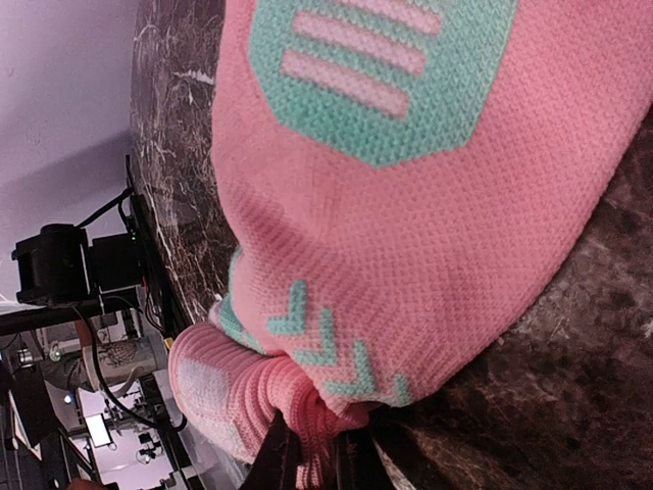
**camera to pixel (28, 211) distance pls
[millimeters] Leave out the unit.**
455

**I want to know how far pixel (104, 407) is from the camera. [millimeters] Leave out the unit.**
2823

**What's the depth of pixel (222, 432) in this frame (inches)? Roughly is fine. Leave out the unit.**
4

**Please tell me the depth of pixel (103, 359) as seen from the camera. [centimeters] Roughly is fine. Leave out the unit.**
54

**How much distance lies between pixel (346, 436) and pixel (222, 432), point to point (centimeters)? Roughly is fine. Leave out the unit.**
4

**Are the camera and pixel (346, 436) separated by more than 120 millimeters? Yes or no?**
no

